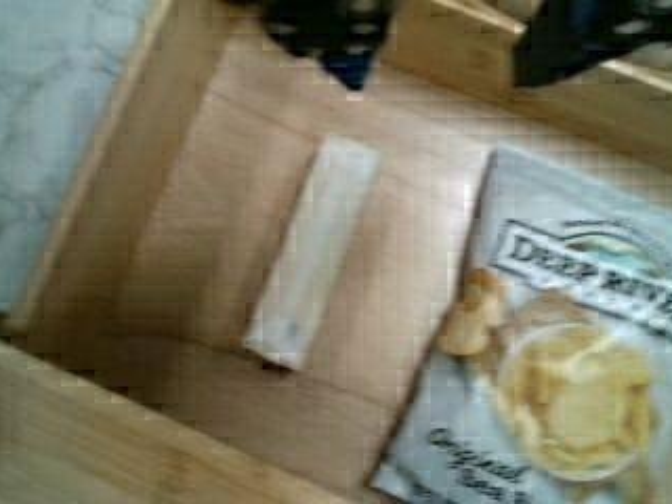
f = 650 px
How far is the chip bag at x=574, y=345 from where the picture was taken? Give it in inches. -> It's about 11.8 in away.
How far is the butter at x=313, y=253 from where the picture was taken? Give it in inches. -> It's about 12.6 in away.
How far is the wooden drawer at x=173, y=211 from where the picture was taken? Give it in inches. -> It's about 14.0 in away.
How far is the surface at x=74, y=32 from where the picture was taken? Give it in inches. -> It's about 15.7 in away.
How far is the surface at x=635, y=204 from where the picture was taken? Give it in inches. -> It's about 12.9 in away.
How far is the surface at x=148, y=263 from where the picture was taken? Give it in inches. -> It's about 13.9 in away.
